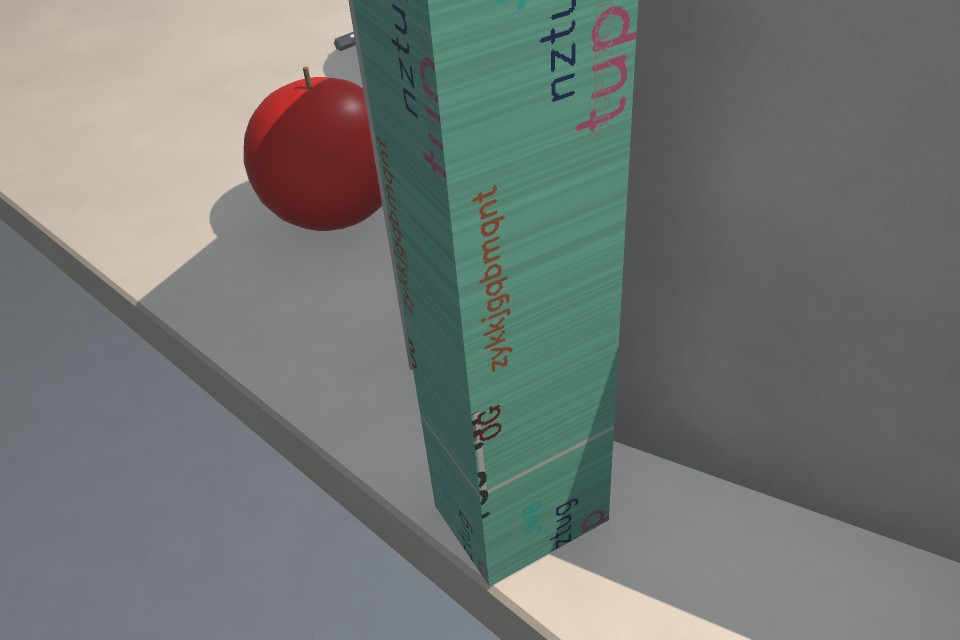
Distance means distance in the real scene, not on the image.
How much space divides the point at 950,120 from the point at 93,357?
167.0cm

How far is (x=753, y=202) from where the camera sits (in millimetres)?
233

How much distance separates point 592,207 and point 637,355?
96 mm

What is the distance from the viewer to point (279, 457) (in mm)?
1423

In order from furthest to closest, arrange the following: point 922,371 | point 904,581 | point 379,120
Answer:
point 904,581 > point 922,371 > point 379,120

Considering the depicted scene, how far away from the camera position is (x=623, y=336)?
287 millimetres

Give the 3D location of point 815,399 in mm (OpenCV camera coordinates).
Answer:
(102, 24, 264)

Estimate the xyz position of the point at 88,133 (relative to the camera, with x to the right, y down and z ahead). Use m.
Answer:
(-0.240, -0.114, 0.532)

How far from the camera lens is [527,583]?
28.1 cm

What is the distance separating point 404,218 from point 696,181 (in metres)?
0.08

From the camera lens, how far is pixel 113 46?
62.9 centimetres

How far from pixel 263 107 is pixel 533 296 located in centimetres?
24.1

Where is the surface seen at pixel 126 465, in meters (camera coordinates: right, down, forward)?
(-0.583, 0.240, 1.431)

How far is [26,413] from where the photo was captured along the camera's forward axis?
1.54 metres

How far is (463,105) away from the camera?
170 millimetres

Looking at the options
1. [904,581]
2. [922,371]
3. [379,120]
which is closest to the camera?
[379,120]

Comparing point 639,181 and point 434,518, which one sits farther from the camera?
point 434,518

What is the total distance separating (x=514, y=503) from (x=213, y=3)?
0.56 metres

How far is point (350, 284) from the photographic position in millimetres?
404

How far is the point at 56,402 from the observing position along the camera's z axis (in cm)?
155.3

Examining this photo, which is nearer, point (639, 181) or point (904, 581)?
point (639, 181)

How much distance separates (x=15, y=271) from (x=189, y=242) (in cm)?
165.8

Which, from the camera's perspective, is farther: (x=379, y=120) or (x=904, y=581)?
(x=904, y=581)
